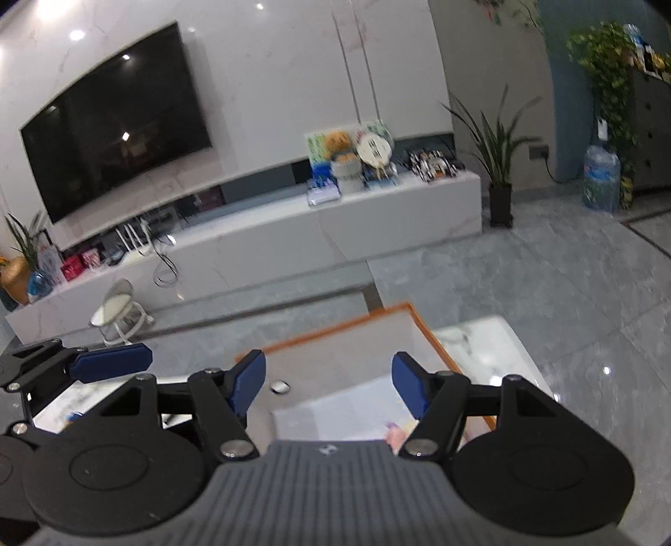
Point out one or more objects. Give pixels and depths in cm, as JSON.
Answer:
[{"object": "marble table", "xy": [495, 339], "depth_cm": 42.8}]

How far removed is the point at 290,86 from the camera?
1.289 metres

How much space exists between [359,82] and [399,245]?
83.7 centimetres

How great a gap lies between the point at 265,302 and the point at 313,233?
1.244ft

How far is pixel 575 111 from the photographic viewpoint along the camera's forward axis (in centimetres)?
133.2

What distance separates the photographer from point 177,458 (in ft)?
0.159

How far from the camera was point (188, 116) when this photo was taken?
1.218 meters

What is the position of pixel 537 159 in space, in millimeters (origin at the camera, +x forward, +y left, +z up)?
(1541, -1296, 768)

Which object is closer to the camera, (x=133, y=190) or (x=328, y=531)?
(x=328, y=531)

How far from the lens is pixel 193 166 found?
56.94 inches

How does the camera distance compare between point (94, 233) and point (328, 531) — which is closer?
point (328, 531)

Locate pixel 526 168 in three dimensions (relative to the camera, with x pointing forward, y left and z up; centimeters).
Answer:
(157.4, -121.5, 70.8)

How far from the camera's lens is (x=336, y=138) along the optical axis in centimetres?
136.5

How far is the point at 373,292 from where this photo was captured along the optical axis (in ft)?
4.212

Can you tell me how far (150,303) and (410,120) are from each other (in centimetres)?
169.9

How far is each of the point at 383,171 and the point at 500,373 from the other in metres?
1.224

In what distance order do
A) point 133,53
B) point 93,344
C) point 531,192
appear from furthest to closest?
point 531,192, point 93,344, point 133,53

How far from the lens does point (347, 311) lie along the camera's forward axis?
1223 mm
